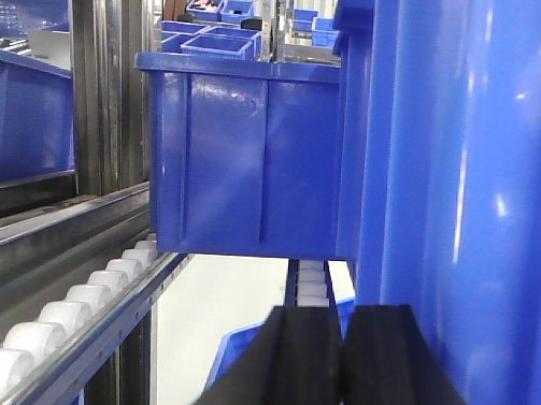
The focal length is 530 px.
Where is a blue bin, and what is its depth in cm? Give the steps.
Location: (244, 172)
Edges: (232, 253), (240, 61)
Apparent size = √((240 - 232)² + (253 - 61)²) = 192 px
True size ≈ 18.8 cm
Distance = focal length × true size / apparent size = 530 × 18.8 / 192 = 51.9 cm
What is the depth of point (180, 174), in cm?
54.1
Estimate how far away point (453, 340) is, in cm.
11.8
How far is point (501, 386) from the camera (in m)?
0.114
